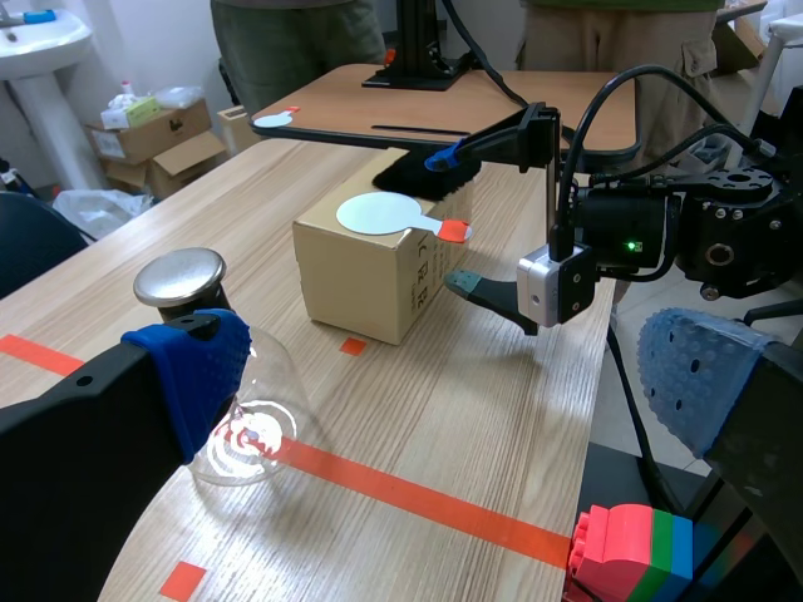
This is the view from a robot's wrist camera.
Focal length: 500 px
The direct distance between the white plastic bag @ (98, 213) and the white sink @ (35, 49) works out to 62.3 cm.
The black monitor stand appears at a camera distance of 103.5 cm.
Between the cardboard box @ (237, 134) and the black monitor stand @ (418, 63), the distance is 115.2 cm.
